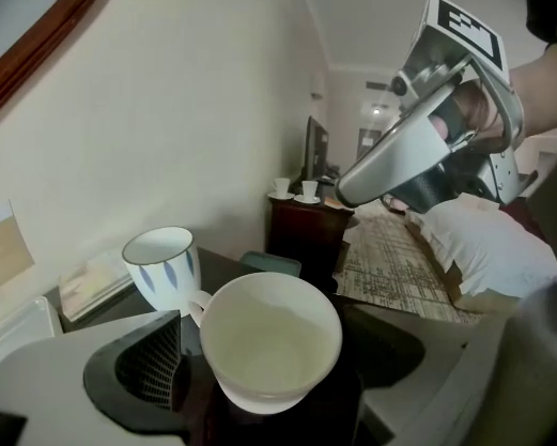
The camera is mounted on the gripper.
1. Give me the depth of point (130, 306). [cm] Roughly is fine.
The depth is 15 centimeters.
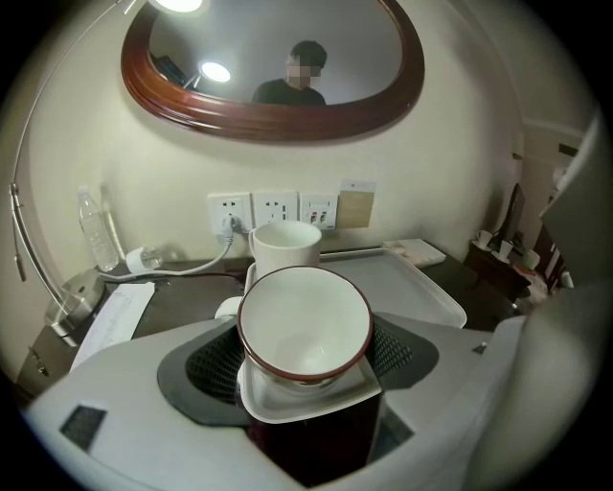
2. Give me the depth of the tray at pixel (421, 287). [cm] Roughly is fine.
The depth is 22 centimeters.
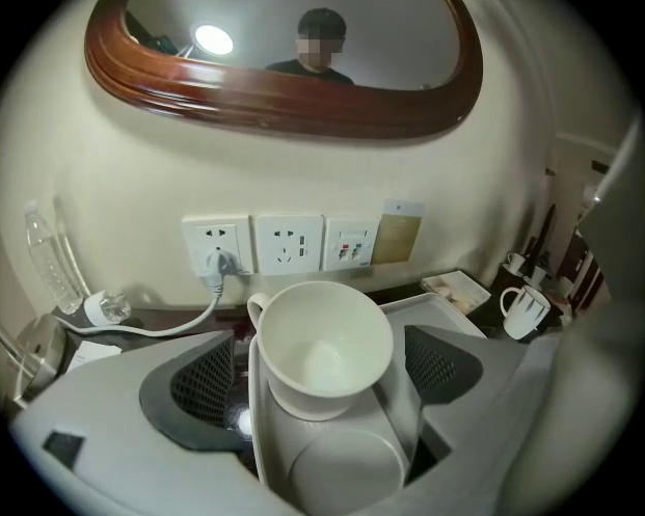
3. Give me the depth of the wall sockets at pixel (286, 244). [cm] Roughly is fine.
The depth is 21 centimeters.
